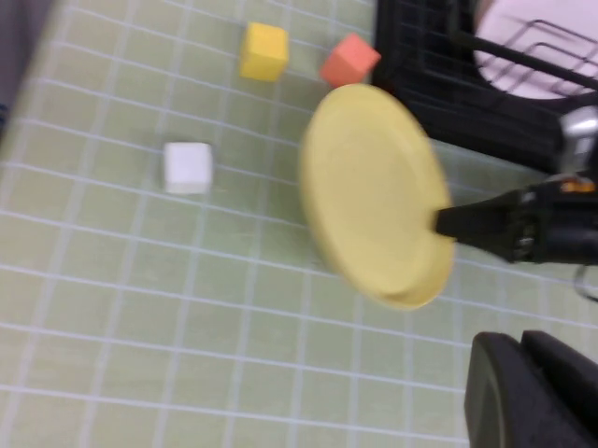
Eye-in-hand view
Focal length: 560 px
Prompt: Next, the distance between the point at (339,212) and the point at (66,423). [inches] No need to be exact.
Response: 10 inches

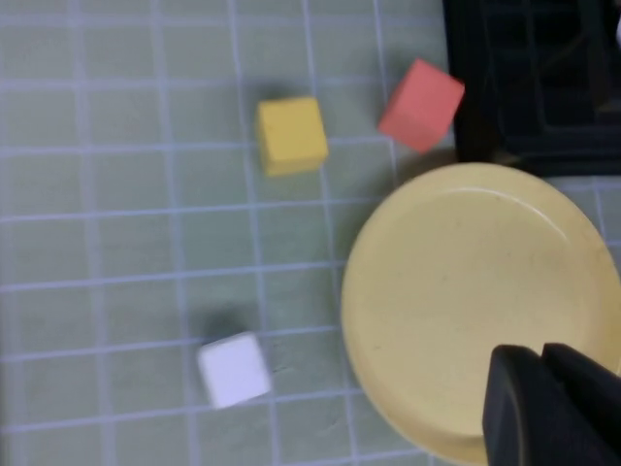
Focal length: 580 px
Prompt: Next, the distance between the point at (490,202) and the point at (352,194). [inches] No need to be exact.
Response: 4 inches

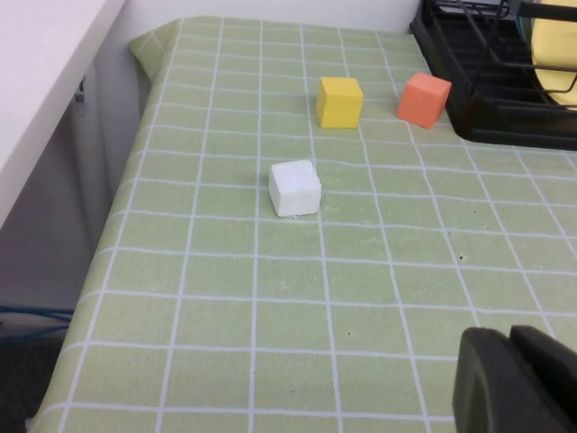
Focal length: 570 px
Prompt: Next, the distance between the point at (188,154) and the point at (443,426). [inches] No need to be exact.
Response: 12 inches

